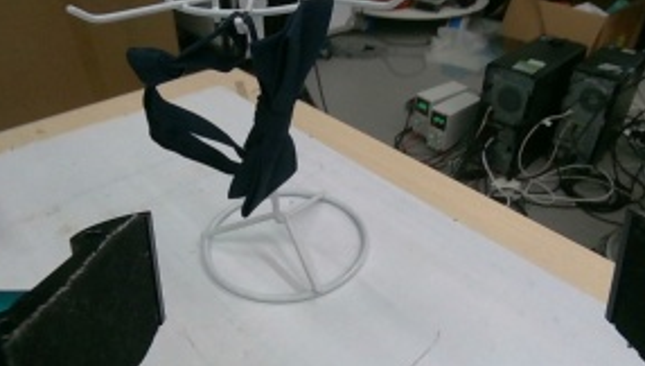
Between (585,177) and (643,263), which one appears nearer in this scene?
(643,263)

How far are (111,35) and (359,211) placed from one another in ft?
5.880

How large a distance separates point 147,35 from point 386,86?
1.056m

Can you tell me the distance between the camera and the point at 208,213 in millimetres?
445

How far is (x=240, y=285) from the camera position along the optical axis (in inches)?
14.59

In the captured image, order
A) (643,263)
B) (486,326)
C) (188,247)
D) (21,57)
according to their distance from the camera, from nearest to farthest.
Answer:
1. (643,263)
2. (486,326)
3. (188,247)
4. (21,57)

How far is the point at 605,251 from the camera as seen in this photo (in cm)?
129.5

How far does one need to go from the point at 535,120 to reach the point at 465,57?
1.129 metres

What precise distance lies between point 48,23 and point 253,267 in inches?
69.91

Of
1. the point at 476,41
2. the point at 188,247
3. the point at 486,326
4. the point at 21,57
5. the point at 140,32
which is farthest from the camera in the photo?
the point at 476,41

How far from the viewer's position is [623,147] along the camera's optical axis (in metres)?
1.739

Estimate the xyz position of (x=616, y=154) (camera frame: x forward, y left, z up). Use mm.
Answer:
(1691, -1028, 98)

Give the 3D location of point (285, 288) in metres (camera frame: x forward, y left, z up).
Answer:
(0.369, 0.028, -0.080)

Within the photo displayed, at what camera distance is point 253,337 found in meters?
0.331

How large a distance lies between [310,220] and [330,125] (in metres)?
0.212

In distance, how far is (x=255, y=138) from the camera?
25.5 cm

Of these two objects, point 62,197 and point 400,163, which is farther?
point 400,163

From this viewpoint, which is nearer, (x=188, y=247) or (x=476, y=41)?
(x=188, y=247)

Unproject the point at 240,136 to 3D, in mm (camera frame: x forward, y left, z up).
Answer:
(561, 93, 52)

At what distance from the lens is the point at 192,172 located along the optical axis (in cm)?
50.1

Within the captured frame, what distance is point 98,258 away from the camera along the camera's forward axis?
7.0cm

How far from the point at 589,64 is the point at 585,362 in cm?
149.1

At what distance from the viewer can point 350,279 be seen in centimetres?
37.5
